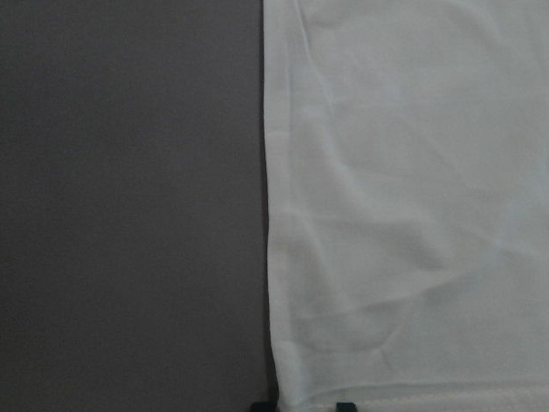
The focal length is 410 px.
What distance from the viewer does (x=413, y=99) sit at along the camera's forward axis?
169 mm

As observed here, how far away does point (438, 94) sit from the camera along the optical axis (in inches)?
6.71

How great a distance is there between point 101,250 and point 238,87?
82 millimetres

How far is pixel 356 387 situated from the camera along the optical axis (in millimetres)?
157

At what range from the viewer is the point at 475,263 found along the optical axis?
0.17 meters

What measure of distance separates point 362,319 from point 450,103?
0.10 metres

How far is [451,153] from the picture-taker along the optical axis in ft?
0.55

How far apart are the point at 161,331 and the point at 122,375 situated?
0.02m

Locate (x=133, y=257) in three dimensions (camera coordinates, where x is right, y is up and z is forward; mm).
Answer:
(-53, -19, 153)

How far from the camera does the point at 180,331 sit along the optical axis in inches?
6.02

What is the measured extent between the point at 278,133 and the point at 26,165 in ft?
0.32

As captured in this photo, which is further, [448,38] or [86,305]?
[448,38]

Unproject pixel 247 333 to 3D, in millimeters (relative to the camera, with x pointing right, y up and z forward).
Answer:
(-10, -49, 155)

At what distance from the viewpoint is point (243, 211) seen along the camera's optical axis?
159 millimetres

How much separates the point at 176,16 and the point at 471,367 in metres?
0.18

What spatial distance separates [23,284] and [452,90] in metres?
0.19

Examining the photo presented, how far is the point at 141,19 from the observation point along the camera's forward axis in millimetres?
161

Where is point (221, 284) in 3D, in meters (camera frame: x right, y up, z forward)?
(-0.020, -0.030, 0.156)

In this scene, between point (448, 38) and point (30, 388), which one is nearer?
point (30, 388)

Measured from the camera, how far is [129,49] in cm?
16.0
